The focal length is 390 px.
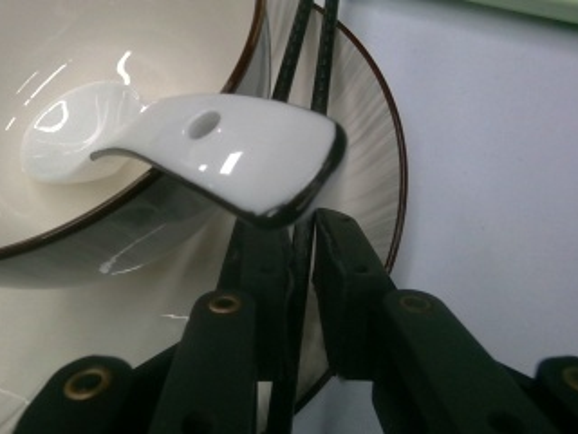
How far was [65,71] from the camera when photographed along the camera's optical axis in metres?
0.130

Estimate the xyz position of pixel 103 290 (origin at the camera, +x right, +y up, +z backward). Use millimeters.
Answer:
(-65, -26, -133)

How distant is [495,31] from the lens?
0.556 feet

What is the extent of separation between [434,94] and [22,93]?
0.151 m

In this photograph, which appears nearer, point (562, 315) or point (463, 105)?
point (562, 315)

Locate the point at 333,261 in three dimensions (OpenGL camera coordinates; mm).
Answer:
(9, -9, -84)

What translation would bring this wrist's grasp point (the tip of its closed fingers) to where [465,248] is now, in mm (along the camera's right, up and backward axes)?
(57, -3, -20)

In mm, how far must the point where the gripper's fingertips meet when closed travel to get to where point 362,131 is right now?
44

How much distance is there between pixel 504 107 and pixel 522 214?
0.044 meters

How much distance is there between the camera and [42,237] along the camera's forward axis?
6.5 centimetres

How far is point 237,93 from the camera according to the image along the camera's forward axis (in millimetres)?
77

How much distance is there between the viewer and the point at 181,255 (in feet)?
0.446

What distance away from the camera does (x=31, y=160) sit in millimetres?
124

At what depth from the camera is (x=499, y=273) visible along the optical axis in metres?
0.130

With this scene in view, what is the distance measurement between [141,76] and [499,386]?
0.133m

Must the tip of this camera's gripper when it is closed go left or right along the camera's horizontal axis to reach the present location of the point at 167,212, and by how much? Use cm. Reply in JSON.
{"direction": "left", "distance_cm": 2.6}

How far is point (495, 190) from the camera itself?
14.1 centimetres

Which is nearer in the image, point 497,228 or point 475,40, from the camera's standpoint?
point 497,228

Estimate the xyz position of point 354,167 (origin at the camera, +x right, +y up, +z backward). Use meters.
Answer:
(0.021, 0.016, -0.130)

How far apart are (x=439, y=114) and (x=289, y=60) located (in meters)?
0.062

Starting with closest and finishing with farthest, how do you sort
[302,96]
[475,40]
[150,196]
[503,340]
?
[150,196], [503,340], [302,96], [475,40]

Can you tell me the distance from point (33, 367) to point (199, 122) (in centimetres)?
11.4

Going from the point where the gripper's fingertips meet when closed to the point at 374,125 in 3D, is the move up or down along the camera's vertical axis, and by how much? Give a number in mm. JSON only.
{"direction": "up", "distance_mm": 36}

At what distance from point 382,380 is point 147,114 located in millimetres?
64

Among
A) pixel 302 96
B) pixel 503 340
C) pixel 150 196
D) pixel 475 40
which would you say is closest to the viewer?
pixel 150 196

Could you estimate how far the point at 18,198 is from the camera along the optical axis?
0.395 feet

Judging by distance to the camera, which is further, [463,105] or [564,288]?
[463,105]
